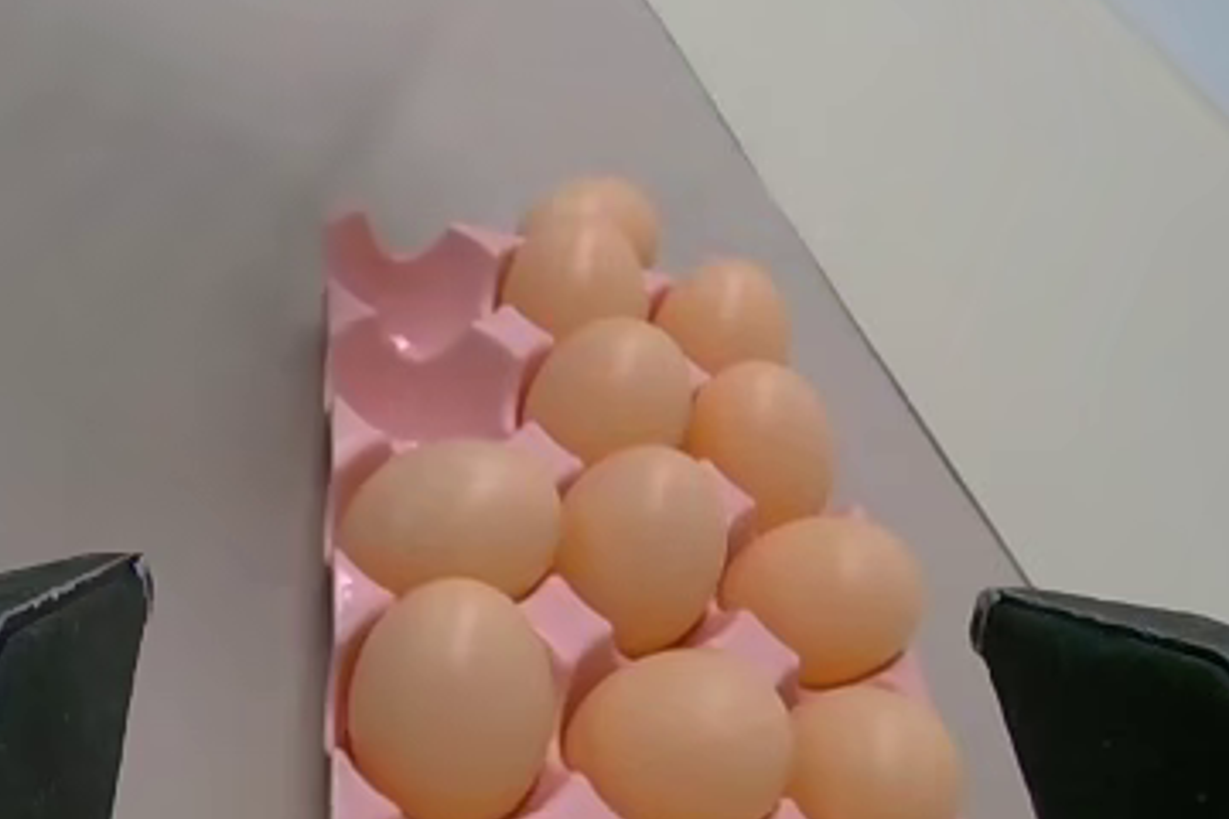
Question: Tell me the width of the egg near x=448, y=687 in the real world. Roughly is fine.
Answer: roughly 4 centimetres

